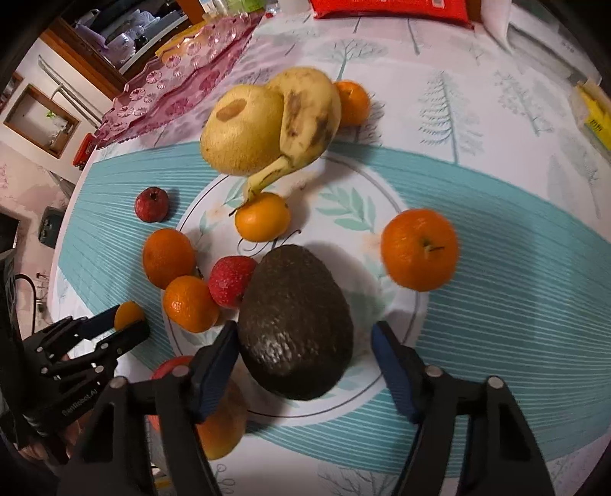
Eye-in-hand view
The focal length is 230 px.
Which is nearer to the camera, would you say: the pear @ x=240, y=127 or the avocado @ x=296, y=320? the avocado
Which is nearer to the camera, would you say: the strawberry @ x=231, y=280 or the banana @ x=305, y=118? the banana
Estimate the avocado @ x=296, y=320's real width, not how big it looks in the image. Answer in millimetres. roughly 54 mm
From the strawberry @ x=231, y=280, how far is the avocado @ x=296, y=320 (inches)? roughly 2 in
